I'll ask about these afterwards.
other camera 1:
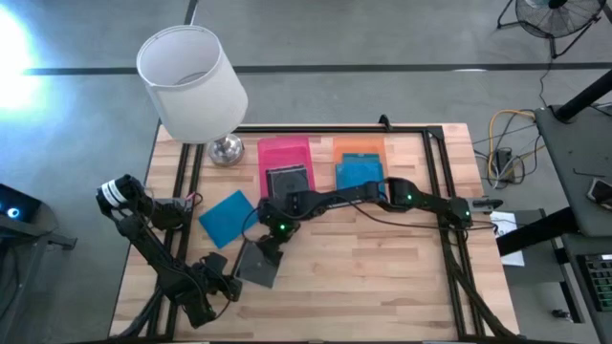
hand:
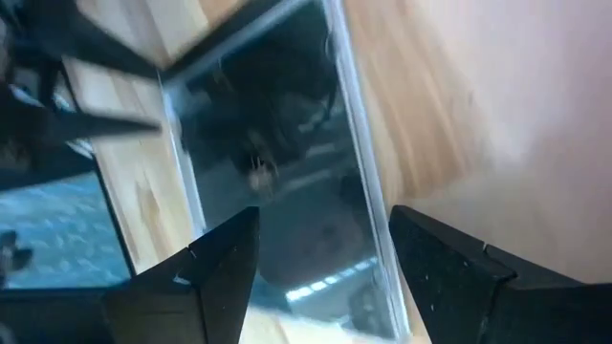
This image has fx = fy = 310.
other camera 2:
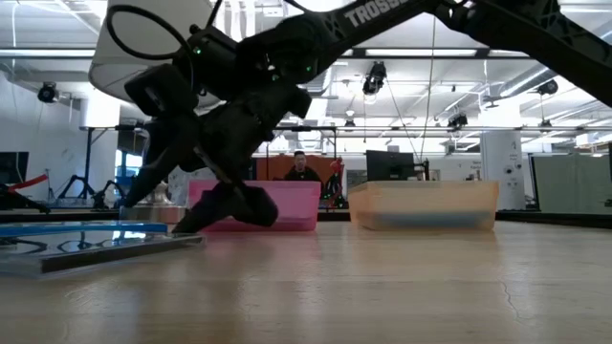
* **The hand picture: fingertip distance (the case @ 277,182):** 4 centimeters
